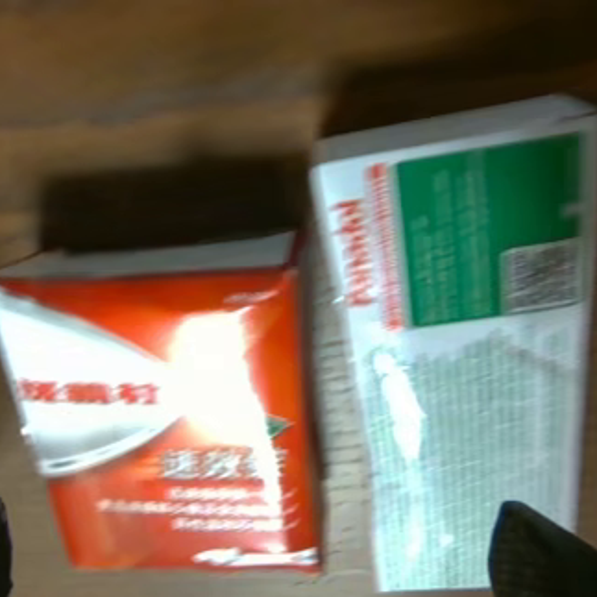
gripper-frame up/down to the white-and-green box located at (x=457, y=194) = up 1.9 inches
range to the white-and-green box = 4.4 inches
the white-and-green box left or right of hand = right
